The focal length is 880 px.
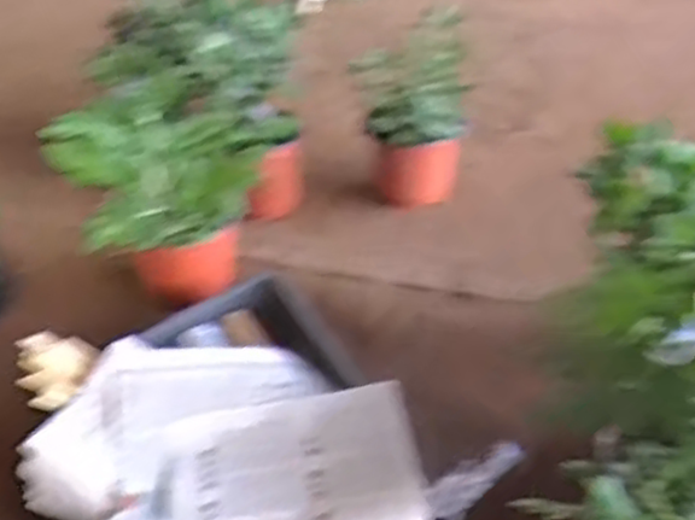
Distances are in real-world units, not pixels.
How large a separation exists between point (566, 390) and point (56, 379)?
60.1 centimetres

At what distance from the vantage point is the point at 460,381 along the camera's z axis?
3.863 feet

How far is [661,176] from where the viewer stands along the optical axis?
967 mm

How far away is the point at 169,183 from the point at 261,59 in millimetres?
421

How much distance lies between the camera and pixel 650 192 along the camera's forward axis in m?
0.971

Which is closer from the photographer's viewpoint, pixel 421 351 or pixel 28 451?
pixel 28 451

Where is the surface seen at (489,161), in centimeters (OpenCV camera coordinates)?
(25.6, -17.9, 159.0)

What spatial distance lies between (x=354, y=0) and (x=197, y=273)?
114.4cm

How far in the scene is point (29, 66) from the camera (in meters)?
2.131

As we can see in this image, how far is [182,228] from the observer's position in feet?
3.445

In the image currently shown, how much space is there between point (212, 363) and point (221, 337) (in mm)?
75

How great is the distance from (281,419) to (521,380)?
0.335m

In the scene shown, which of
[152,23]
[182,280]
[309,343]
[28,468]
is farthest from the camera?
[152,23]

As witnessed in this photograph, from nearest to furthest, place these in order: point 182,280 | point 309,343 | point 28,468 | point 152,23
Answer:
1. point 28,468
2. point 309,343
3. point 182,280
4. point 152,23

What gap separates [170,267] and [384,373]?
342 millimetres

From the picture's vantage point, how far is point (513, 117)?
1.714m

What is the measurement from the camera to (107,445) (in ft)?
3.284

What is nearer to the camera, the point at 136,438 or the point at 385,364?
the point at 136,438

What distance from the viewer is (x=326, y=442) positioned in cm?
100.3

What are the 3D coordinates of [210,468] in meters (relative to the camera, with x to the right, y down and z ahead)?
(-0.154, 0.235, 0.987)

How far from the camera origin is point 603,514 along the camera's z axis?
68.2 cm

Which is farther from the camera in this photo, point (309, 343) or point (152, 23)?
point (152, 23)

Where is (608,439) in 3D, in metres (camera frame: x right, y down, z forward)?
(0.282, 0.194, 0.952)
